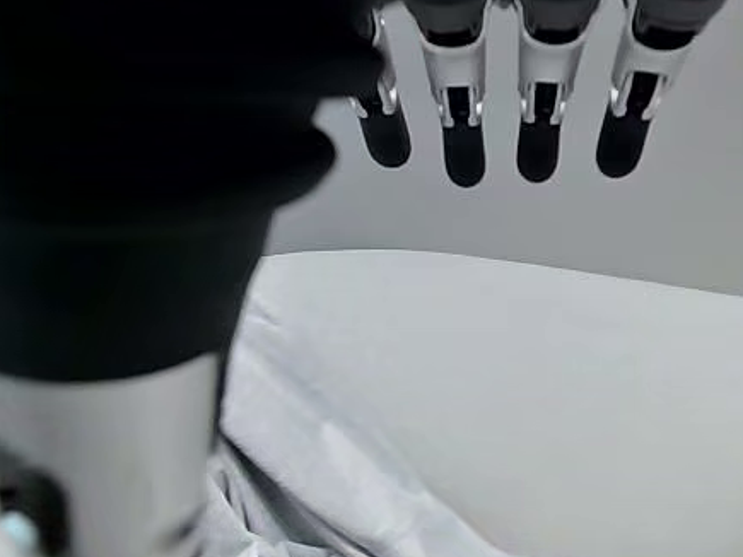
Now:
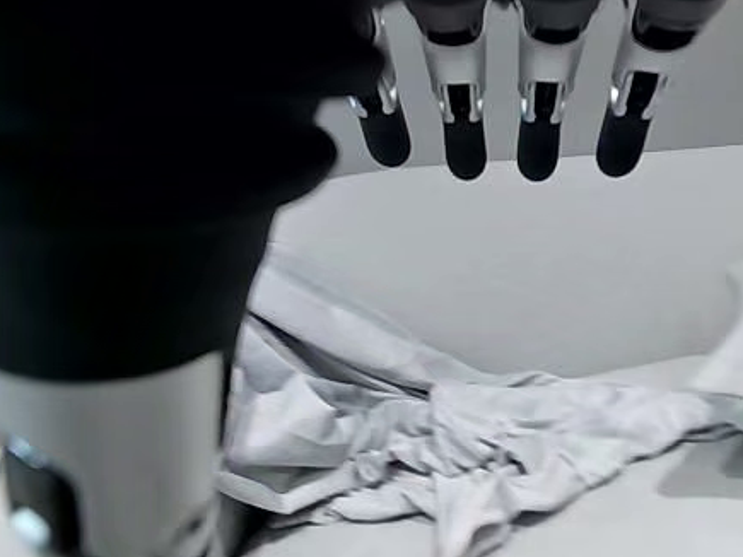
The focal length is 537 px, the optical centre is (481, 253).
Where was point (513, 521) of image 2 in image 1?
out of view
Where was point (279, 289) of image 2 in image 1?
[264, 395]
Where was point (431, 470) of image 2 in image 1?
out of view
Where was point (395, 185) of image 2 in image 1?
[428, 279]
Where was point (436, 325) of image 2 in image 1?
[441, 465]
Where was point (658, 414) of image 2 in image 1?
out of view
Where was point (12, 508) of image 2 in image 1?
on the gripper
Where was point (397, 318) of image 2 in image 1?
[394, 446]
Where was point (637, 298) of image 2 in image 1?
[689, 477]
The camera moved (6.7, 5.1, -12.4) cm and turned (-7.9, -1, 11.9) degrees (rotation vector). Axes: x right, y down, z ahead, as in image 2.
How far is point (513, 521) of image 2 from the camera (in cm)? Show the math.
Match in image 1: out of view, so can't triangulate
Depth ≈ 43.7 cm
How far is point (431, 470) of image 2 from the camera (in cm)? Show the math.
Match in image 1: out of view, so can't triangulate
Depth ≈ 49.8 cm
